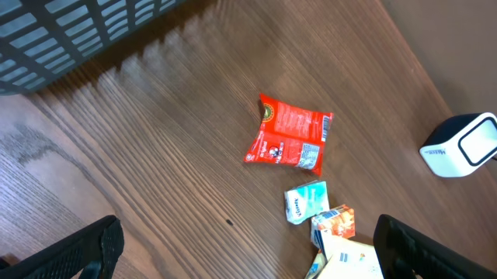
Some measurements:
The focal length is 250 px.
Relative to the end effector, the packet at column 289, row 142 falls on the right.
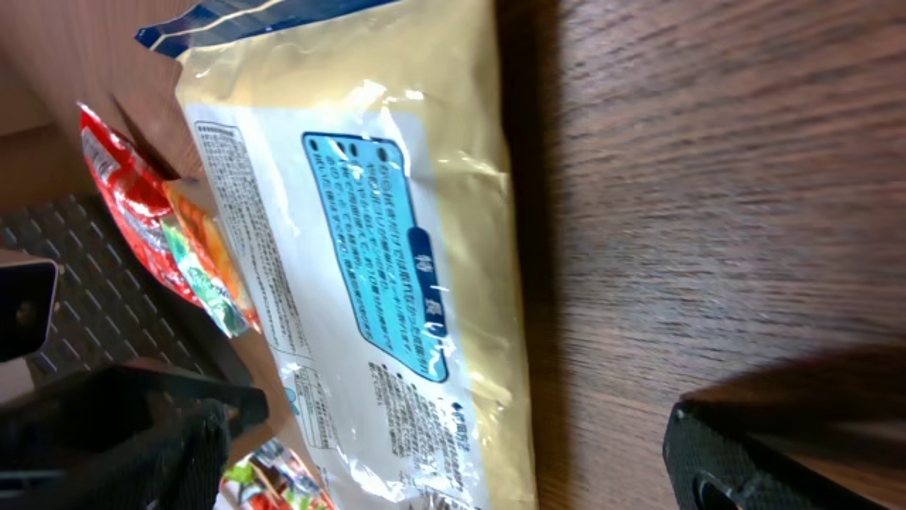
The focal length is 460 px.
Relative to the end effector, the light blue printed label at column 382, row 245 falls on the left.
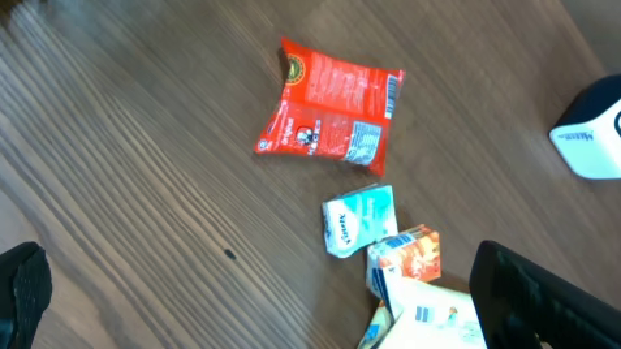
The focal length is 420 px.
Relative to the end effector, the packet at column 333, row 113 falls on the right.
